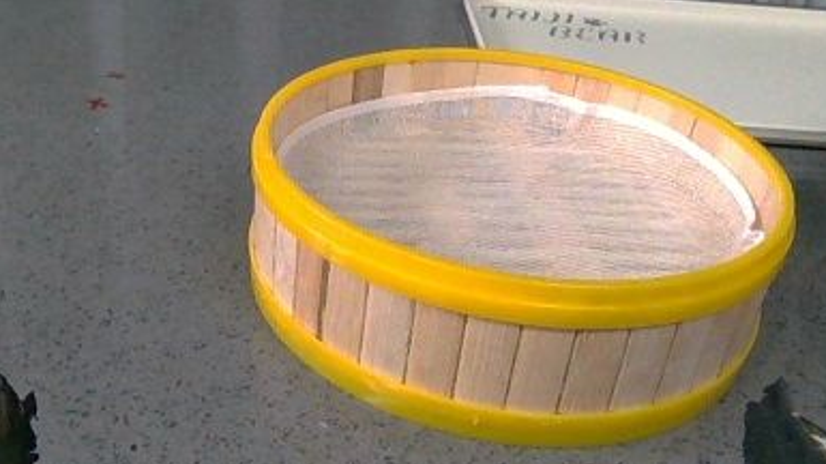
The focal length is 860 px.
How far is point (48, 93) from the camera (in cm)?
54.0
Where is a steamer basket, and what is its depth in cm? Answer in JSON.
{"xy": [464, 346], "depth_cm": 28.5}
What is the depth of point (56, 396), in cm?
31.1
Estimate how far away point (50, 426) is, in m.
0.298
